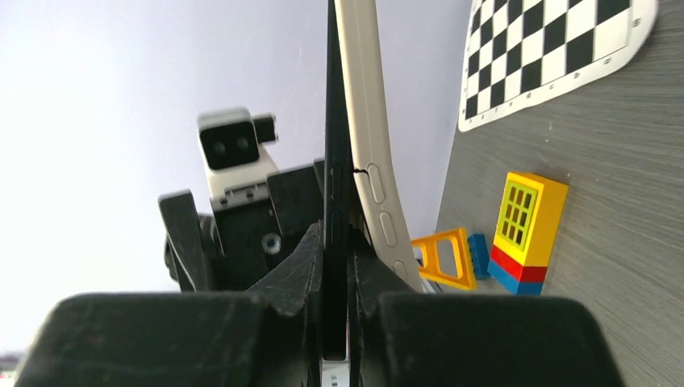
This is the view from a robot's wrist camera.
Q1. I'd like the distance from the camera to the point at [578, 16]. Tell me briefly.
A1. The depth is 373 mm.

Q2. Give me the depth of the point at [58, 297]. Tell me briefly.
A2. Roughly 732 mm.

Q3. Which of the point at [643, 239] and the point at [338, 276] is the camera farther from? Tell me briefly.
A3. The point at [643, 239] is more distant.

Q4. which is nearer, the point at [44, 243] or the point at [651, 219]
Tell me briefly.
A4. The point at [651, 219] is closer to the camera.

